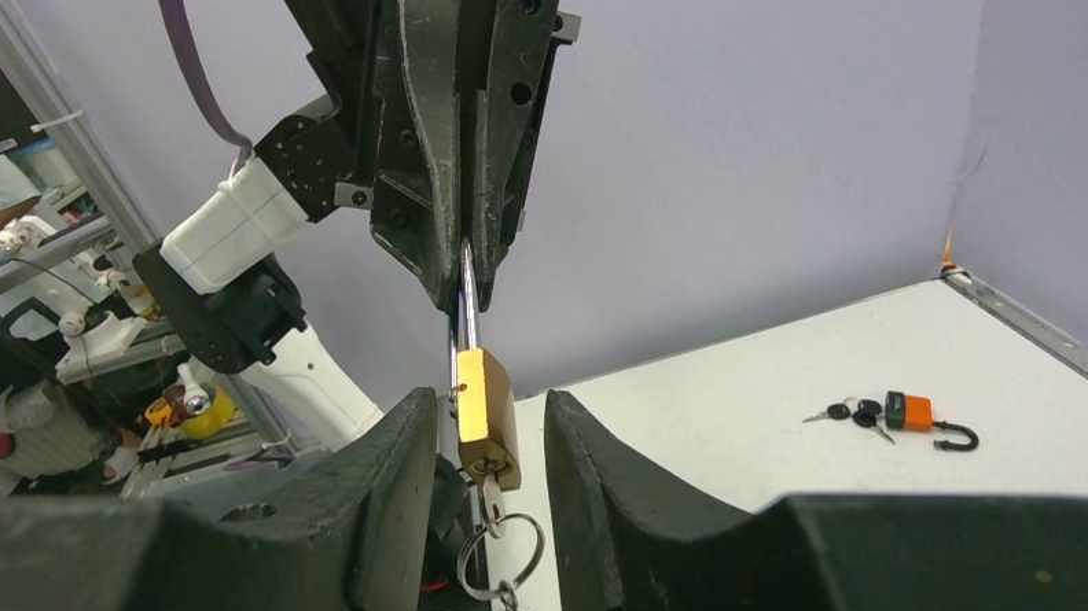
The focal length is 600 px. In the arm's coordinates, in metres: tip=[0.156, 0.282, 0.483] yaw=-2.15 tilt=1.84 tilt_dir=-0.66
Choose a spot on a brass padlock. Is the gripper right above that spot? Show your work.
Brass padlock: pixel (486, 429)
Spot straight below the gripper: (489, 401)
Error right in the picture ~ 0.003 m
Error up in the picture ~ -0.022 m
Picture right, in the arm's axes = (cos(yaw), sin(yaw)) = (cos(-2.15), sin(-2.15)) = (-0.547, -0.837)
Picture up, in the arm's axes = (-sin(yaw), cos(yaw)) = (0.837, -0.547)
Move = error right * picture right + error up * picture up = 0.003 * (-0.547, -0.837) + (-0.022) * (0.837, -0.547) = (-0.020, 0.010) m
Target = tip + move = (0.156, 0.282) + (-0.020, 0.010) = (0.136, 0.292) m
Length of the move = sqrt((-0.020)**2 + 0.010**2) = 0.022 m
Lined up (within 0.02 m)? 0.022 >= 0.02, so no
